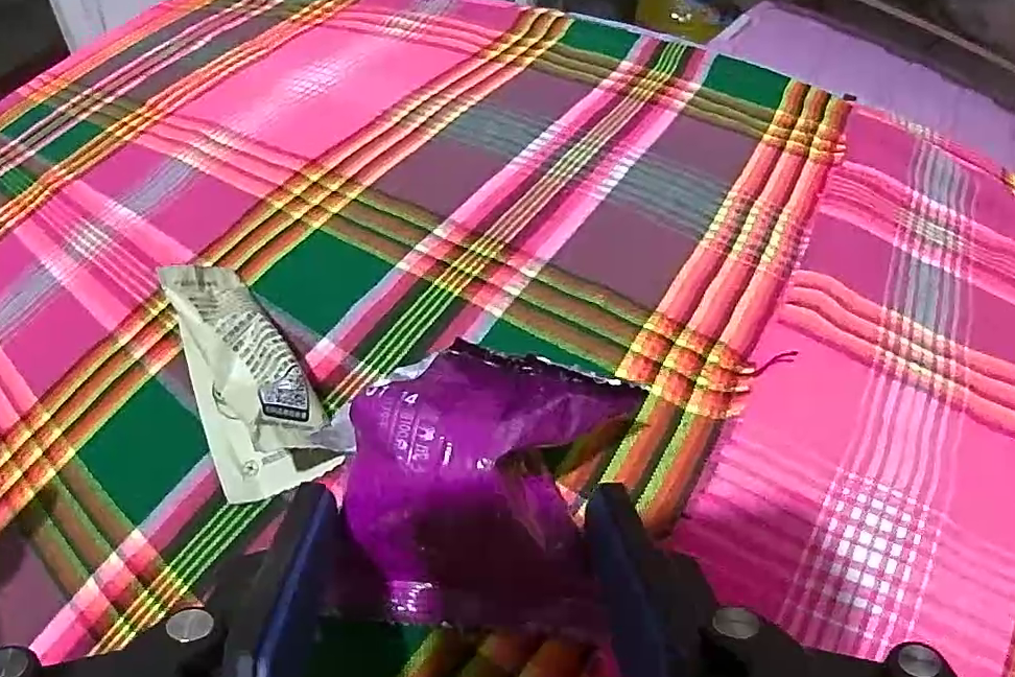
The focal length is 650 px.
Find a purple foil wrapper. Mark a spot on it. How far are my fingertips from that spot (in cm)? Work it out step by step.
Where the fingertips would meet: at (460, 519), depth ≈ 12.9 cm
Purple foil wrapper: at (462, 528), depth ≈ 10.9 cm
Forward = object depth - fingertip depth = 10.9 - 12.9 = -2.0 cm
Right of the fingertips ≈ 0.0 cm
Down from the fingertips ≈ -0.4 cm
Total distance = √(forward² + right² + down²) = √((-2.0)² + 0.0² + (-0.4)²) = 2.0 cm
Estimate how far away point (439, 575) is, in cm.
11.2
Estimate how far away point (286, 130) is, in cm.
25.9
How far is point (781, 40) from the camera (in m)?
0.685
